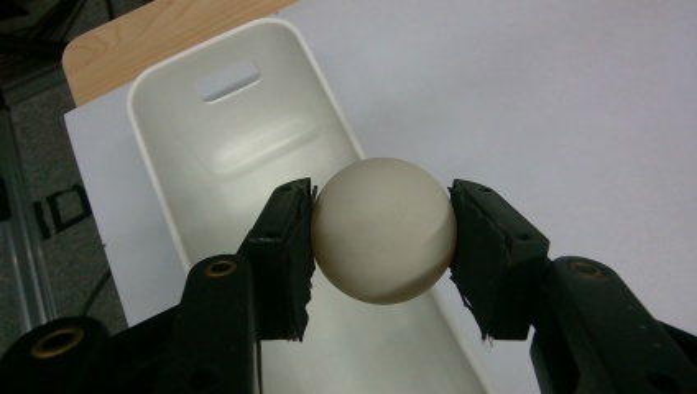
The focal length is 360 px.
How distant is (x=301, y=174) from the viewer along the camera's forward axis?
0.873ft

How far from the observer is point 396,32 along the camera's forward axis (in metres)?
0.294

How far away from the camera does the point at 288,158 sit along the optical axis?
27.0 centimetres

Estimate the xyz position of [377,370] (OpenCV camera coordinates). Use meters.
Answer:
(0.018, 0.111, 0.228)

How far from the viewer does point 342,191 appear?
96mm

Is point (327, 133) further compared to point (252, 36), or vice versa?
point (327, 133)

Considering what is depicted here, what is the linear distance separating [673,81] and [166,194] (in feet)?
1.156

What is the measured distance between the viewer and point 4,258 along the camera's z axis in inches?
39.44

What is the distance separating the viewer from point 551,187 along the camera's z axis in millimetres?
249

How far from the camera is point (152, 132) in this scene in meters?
0.195

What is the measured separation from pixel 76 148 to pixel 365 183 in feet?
0.991

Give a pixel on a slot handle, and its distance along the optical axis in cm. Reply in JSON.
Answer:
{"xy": [229, 79], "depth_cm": 29.6}

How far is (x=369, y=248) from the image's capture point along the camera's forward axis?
0.089 meters

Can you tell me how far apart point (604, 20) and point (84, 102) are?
1.491 feet

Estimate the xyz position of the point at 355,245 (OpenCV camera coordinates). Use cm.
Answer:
(0.2, 1.2, 8.9)

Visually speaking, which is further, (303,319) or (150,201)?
(150,201)

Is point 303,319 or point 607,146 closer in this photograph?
point 303,319

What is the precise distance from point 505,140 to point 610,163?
0.073m
